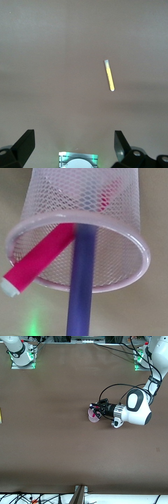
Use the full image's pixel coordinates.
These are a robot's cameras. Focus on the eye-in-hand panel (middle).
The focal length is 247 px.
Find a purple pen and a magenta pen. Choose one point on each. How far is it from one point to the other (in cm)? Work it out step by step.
Purple pen: at (80, 297), depth ≈ 14.3 cm
Magenta pen: at (38, 259), depth ≈ 14.5 cm
Offset in the image plane ≈ 3.3 cm
Depth offset = 14.5 - 14.3 = 0.2 cm
Straight-line distance = √(offset in the image plane² + depth offset²) = √(3.3² + 0.2²) = 3.3 cm
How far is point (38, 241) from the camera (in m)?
0.155
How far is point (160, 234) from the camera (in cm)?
27.8
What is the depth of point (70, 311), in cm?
14.3
